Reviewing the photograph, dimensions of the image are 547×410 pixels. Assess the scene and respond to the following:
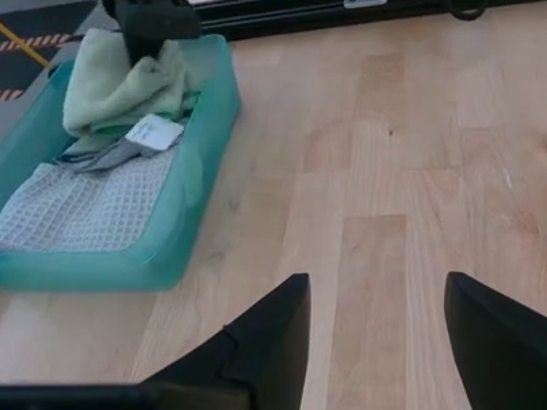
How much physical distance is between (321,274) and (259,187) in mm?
110

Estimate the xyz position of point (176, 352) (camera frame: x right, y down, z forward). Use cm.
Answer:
(-6.6, 10.3, 31.4)

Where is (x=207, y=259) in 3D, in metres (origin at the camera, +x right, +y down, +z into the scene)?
(-0.051, 0.043, 0.358)

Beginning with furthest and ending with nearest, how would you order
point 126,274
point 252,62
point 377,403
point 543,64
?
point 252,62 → point 543,64 → point 126,274 → point 377,403

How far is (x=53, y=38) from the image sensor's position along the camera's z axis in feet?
9.078

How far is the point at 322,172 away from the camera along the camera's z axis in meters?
0.379

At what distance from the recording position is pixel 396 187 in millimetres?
344

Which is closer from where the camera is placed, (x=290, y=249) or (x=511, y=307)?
(x=511, y=307)

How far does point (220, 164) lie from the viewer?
424 mm

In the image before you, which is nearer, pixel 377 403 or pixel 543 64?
pixel 377 403

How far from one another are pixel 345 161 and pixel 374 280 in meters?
0.121

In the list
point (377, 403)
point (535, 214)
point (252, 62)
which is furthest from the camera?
point (252, 62)

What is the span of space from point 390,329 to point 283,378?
21.7 cm

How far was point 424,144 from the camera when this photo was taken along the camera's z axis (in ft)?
1.192

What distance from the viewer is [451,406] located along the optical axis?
0.763 ft

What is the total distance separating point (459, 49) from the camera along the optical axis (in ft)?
1.411

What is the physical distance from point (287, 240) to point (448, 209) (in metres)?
0.126

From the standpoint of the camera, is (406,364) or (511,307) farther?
(406,364)

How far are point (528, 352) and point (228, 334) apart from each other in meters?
0.048

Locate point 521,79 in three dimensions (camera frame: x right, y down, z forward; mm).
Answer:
(228, -117, 377)

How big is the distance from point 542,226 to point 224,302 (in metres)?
0.234

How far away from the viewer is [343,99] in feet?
1.419

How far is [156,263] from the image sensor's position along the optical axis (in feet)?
1.075
